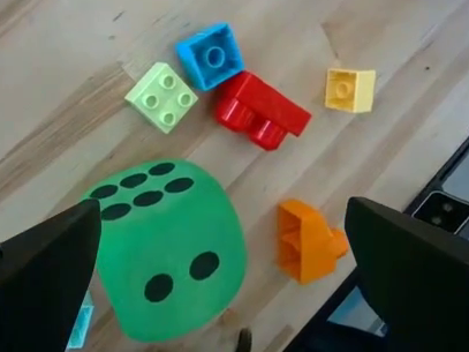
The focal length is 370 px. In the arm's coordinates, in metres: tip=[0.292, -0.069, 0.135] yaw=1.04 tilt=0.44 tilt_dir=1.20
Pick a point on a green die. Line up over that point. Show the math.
Green die: pixel (165, 248)
Spot straight below the gripper: (111, 119)
Gap right in the image ≈ 0.007 m
Gap up in the image ≈ -0.053 m
Image right, in the arm's axes = (cos(yaw), sin(yaw)) = (cos(1.04), sin(1.04)) = (0.506, 0.862)
Image up, in the arm's axes = (-sin(yaw), cos(yaw)) = (-0.862, 0.506)
Move = gap right * image right + gap up * image up = 0.007 * (0.506, 0.862) + (-0.053) * (-0.862, 0.506) = (0.049, -0.021) m
Goal = tip + move = (0.292, -0.069) + (0.049, -0.021) = (0.341, -0.090) m
Length of the move = sqrt(0.049^2 + (-0.021)^2) = 0.053 m
Lined up to begin with (within 0.02 m)? 0.053 >= 0.02, so no
